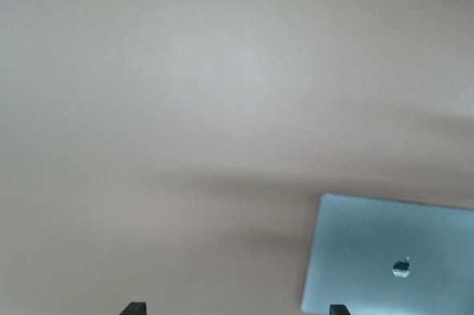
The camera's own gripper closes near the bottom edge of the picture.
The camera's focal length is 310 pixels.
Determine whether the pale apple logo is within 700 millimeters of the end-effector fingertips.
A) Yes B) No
A)
